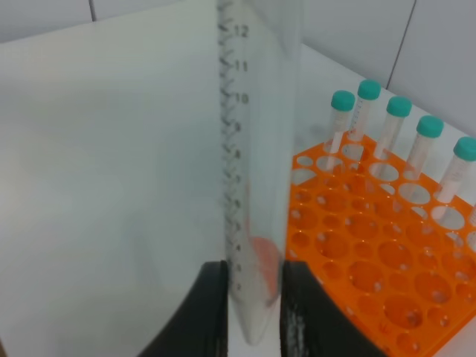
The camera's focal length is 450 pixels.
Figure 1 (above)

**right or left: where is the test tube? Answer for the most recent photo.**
right

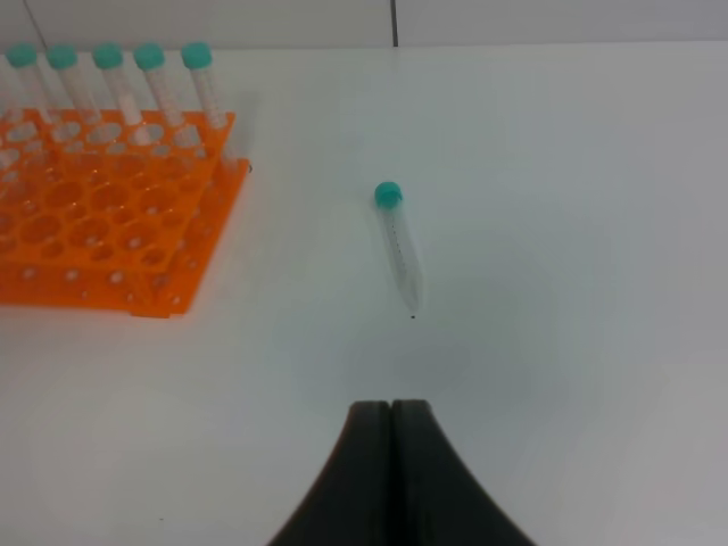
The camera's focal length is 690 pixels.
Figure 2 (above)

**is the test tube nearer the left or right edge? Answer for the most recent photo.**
left

